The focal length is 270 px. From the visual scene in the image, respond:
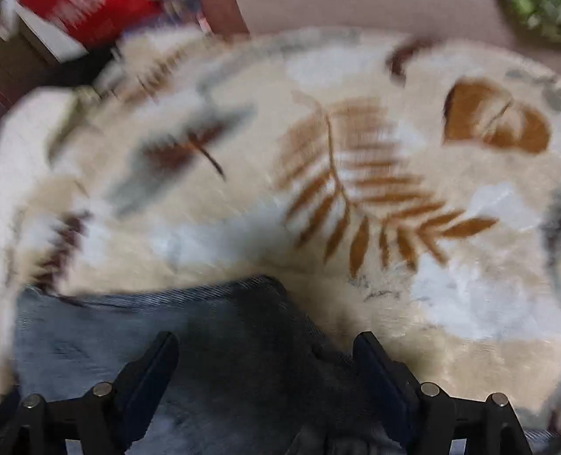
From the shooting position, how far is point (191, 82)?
0.303 meters

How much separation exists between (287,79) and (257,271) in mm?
204

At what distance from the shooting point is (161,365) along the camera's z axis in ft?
0.272

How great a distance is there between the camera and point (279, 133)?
8.11 inches

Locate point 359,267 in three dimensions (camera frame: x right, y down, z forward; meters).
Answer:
(0.042, 0.021, 0.139)

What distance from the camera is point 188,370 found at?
0.120 meters

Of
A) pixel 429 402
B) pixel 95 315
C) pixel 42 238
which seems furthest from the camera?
pixel 42 238

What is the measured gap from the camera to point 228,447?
0.096m

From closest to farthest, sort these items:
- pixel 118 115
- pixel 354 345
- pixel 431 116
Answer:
pixel 354 345
pixel 431 116
pixel 118 115

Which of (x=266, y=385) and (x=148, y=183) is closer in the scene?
(x=266, y=385)

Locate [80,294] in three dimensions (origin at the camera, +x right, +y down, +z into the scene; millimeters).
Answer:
(-167, 51, 175)

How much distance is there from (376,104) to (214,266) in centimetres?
18.2

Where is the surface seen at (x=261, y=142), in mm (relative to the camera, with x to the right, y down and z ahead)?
(-14, -67, 205)

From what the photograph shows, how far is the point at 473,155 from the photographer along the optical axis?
156 mm

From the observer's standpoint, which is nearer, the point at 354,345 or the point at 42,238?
the point at 354,345

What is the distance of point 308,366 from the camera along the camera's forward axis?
4.29 inches

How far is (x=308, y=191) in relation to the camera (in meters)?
0.172

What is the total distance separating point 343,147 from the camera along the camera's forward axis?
184 millimetres

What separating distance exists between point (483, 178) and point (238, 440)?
0.708 feet

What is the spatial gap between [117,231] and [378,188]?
199 millimetres

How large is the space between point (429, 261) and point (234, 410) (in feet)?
0.416

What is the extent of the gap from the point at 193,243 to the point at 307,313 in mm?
84

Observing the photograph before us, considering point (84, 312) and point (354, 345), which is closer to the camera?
point (354, 345)
